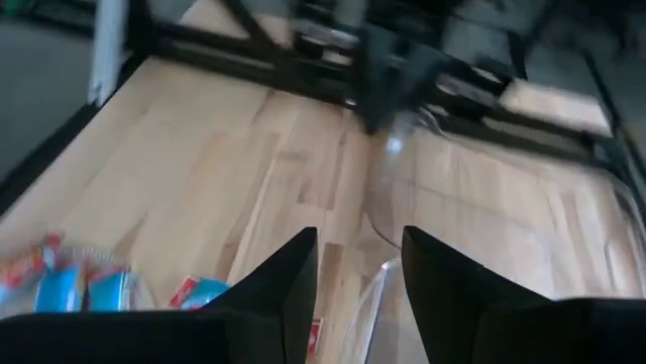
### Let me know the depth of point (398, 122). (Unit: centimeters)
48.6 centimeters

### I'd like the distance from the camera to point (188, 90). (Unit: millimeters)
460 millimeters

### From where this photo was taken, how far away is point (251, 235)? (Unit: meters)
0.351 meters

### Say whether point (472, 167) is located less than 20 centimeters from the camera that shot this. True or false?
False

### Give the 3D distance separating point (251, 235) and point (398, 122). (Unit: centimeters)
27.2 centimeters

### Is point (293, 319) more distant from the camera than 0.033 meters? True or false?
True

